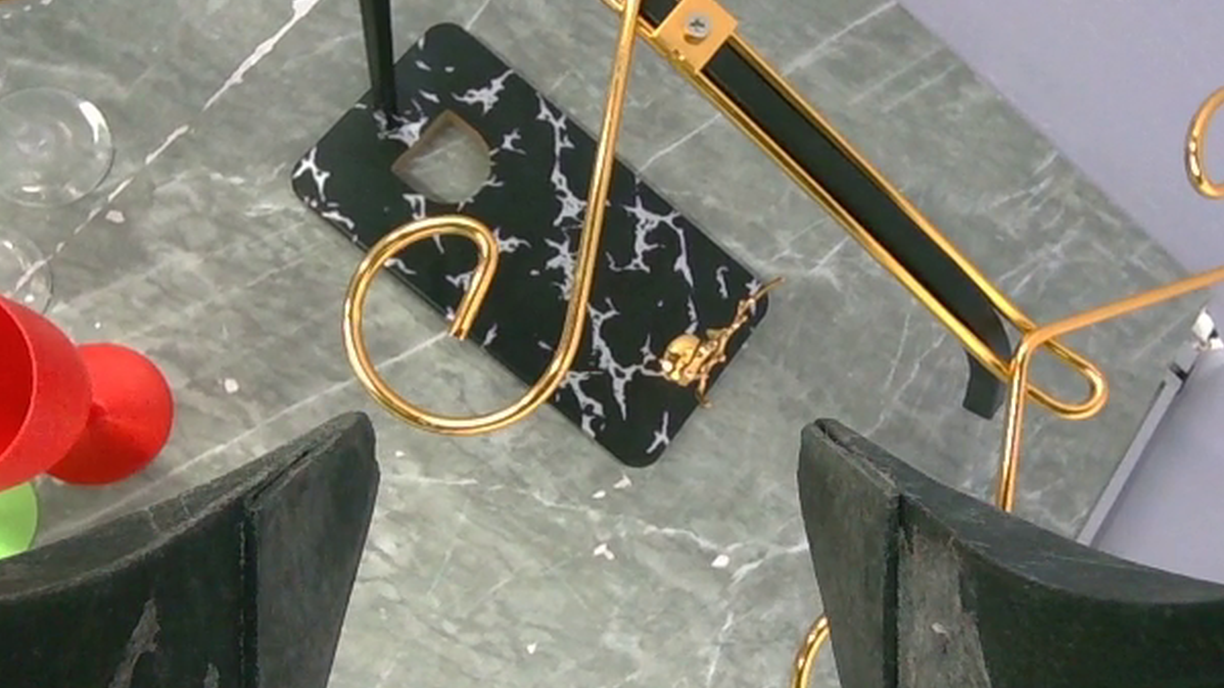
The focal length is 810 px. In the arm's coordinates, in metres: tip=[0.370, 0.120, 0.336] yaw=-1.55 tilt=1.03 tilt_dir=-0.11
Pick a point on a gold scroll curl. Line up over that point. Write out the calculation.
Gold scroll curl: pixel (1041, 337)
Going straight down, the gripper lands at: (493, 438)
Offset right in the picture ≈ 0.136 m
Offset up in the picture ≈ 0.026 m
Picture right, in the arm's axes = (cos(yaw), sin(yaw)) = (cos(-1.55), sin(-1.55)) = (0.021, -1.000)
Picture up, in the arm's axes = (-sin(yaw), cos(yaw)) = (1.000, 0.021)
Move = offset right * picture right + offset up * picture up = 0.136 * (0.021, -1.000) + 0.026 * (1.000, 0.021) = (0.029, -0.135) m
Goal = tip + move = (0.370, 0.120) + (0.029, -0.135) = (0.399, -0.015) m
Distance to move = sqrt(0.029^2 + (-0.135)^2) = 0.138 m
Lined up to begin with (within 0.02 m)? 0.138 >= 0.02, so no
